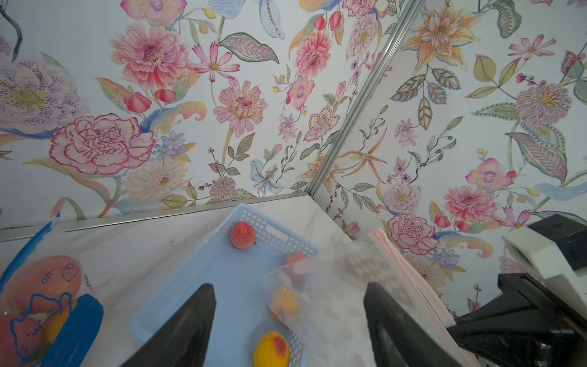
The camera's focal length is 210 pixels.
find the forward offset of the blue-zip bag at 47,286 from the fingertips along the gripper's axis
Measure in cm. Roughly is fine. Around 11 cm to go.
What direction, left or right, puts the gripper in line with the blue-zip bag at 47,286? Left, I think.
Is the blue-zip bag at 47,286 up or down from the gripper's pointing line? The gripper should go down.
